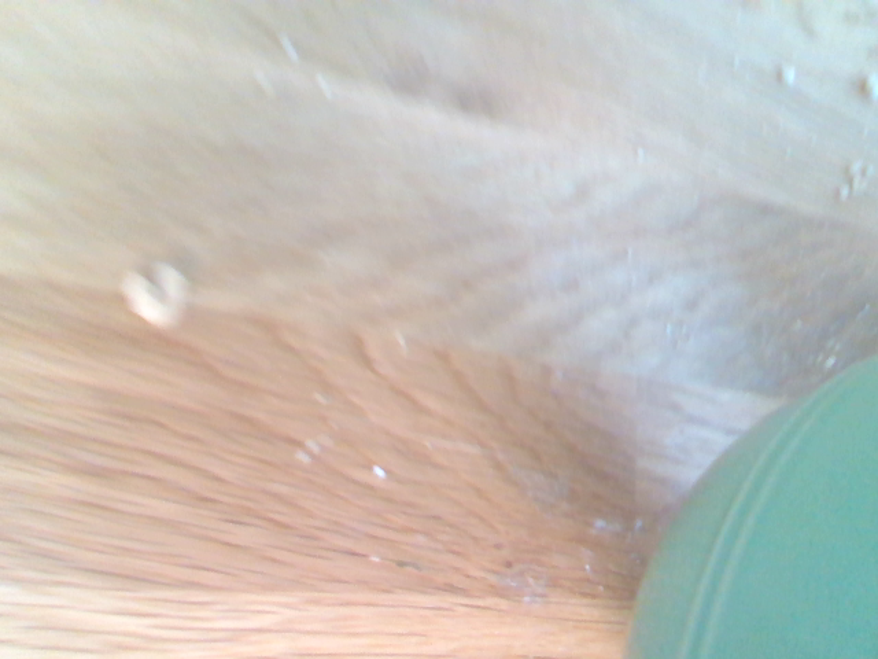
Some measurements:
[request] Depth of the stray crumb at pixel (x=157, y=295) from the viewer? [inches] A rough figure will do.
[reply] ~6 in
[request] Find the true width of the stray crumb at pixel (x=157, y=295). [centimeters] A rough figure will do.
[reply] ~1 cm
